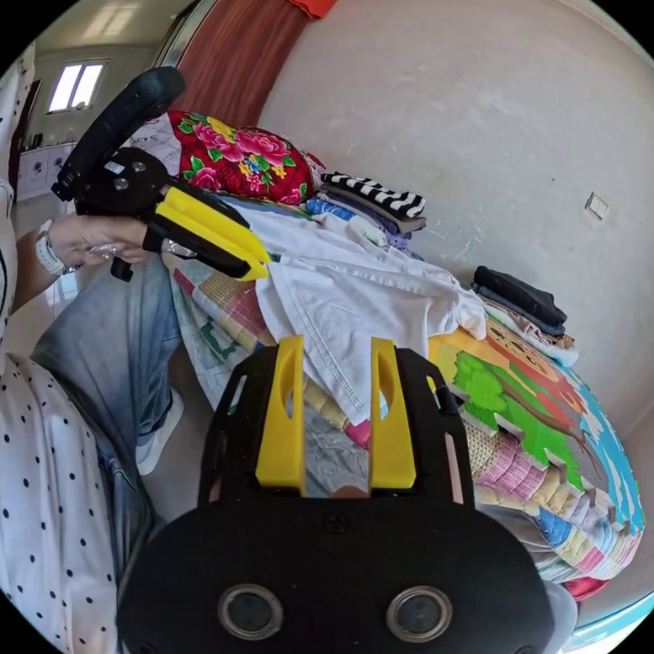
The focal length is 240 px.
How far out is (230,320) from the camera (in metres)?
0.36

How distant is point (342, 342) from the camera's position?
294 millimetres

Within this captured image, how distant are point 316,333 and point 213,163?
2.922ft

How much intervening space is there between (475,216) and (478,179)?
21.2cm

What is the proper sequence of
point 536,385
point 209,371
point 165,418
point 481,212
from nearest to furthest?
point 536,385 < point 209,371 < point 165,418 < point 481,212

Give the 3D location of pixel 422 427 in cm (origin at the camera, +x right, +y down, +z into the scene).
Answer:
(3.1, 3.2, 6.9)

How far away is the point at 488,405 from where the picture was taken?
0.26 m

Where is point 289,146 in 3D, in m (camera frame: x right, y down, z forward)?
(-0.222, -1.051, 1.156)

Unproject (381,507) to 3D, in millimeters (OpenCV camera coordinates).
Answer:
(13, 42, 45)

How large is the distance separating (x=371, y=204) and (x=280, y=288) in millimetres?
887

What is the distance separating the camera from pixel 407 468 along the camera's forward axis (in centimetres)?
5.8

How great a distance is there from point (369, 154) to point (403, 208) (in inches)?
23.66

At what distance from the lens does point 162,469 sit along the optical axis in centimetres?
61.4

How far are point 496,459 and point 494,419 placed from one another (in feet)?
0.21

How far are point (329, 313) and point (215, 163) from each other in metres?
0.87

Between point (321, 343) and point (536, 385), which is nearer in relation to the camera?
point (321, 343)

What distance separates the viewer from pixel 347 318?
0.32 metres

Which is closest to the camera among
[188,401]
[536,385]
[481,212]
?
[536,385]

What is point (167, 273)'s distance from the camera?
18.65 inches

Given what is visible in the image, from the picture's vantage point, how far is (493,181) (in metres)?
0.94

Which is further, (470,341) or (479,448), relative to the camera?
(470,341)

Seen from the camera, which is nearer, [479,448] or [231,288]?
[479,448]

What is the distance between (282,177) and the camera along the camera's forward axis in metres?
1.06
